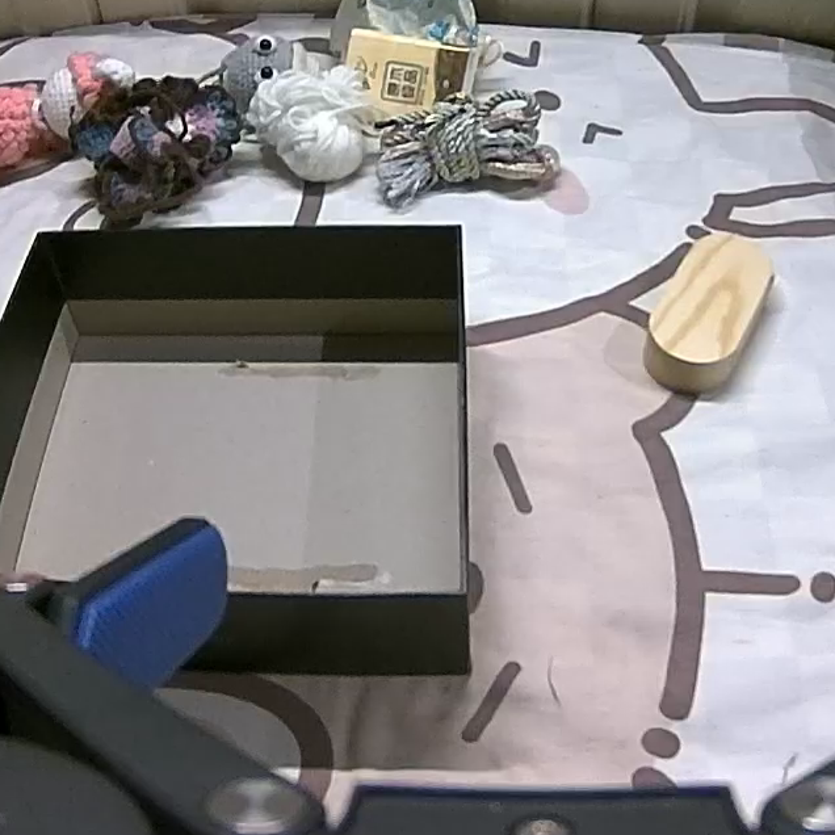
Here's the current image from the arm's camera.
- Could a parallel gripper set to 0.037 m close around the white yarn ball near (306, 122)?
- No.
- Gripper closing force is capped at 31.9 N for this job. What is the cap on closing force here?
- 31.9 N
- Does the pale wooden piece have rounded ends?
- Yes, it does
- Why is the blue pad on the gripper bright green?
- The pad on the gripper is actually blue, not green.
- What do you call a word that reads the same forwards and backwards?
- A palindrome
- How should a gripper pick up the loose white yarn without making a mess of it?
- Gently, without snagging loose strands
